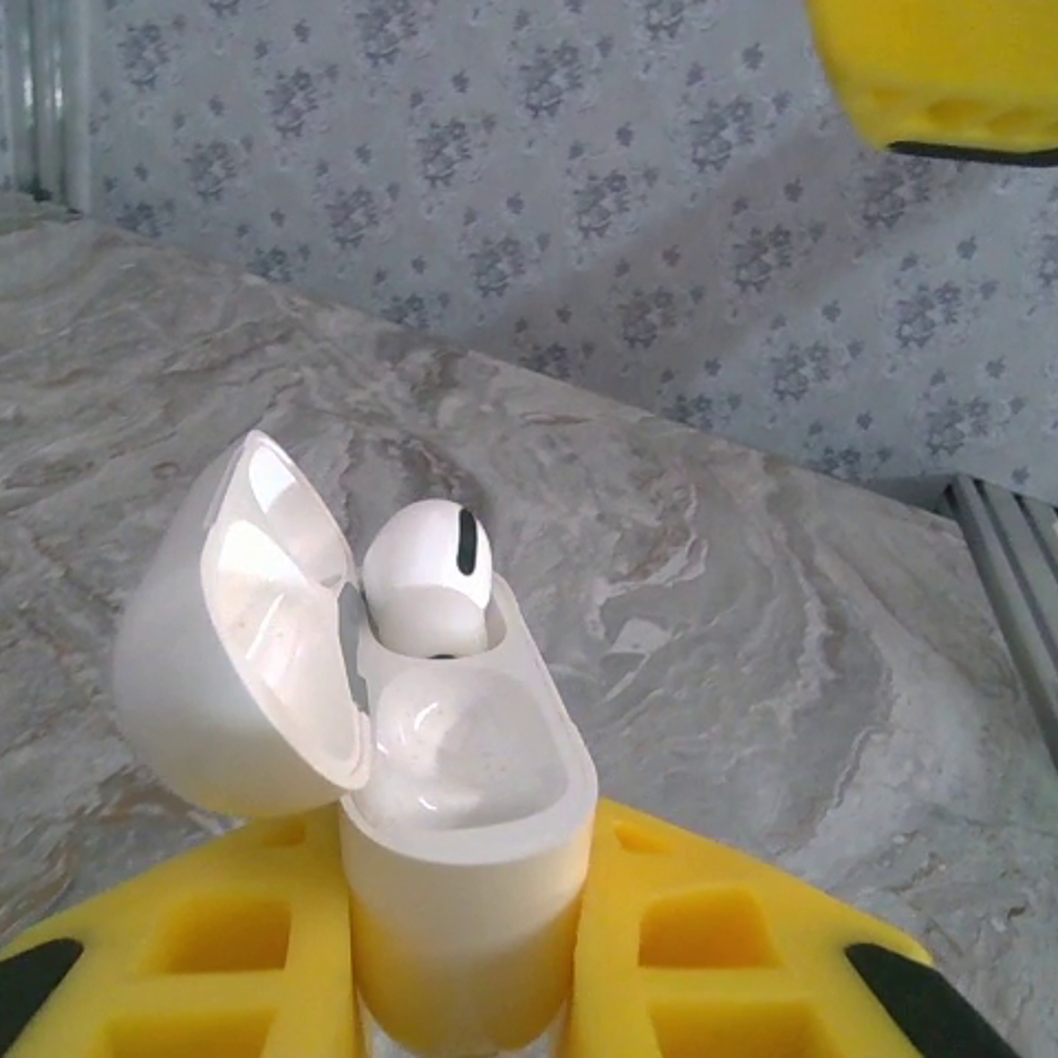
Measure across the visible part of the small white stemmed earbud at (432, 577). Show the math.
Real span ≈ 1.4 cm
Endpoints: (362, 577), (490, 577)
Span in pixels = 490 - 362 = 128 px
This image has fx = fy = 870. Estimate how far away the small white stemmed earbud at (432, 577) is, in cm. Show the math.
Depth = focal length * real span / span in pixels = 870 * 1.4 / 128 = 9.5 cm
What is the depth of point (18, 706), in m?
0.291
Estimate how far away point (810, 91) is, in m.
0.527
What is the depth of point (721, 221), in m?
0.580
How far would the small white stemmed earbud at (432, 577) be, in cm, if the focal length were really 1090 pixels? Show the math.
Depth = focal length * real span / span in pixels = 1090 * 1.4 / 128 = 11.9 cm
